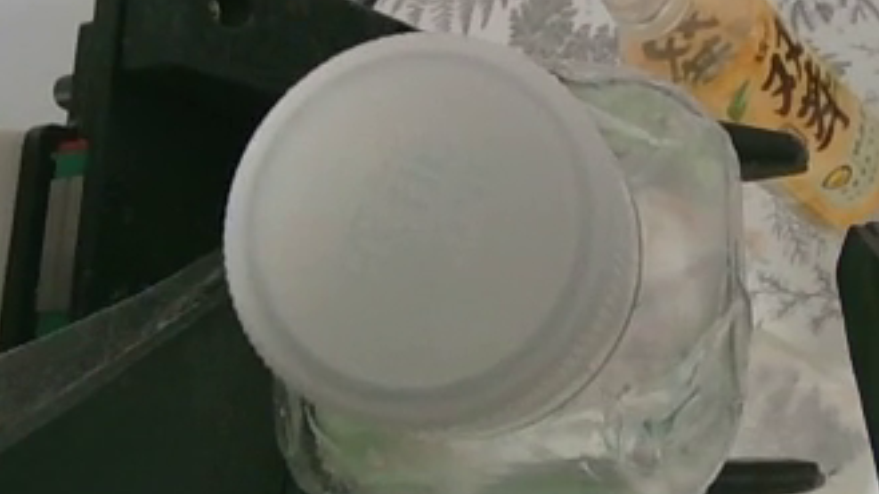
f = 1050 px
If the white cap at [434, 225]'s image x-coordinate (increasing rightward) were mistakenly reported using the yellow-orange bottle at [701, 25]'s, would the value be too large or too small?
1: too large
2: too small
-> 1: too large
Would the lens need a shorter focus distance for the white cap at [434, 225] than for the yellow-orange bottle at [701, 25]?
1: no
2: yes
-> 2: yes
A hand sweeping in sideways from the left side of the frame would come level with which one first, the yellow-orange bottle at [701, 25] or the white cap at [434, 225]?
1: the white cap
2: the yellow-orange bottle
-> 1: the white cap
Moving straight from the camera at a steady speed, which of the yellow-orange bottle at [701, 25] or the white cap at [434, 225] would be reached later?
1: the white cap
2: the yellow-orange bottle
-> 2: the yellow-orange bottle
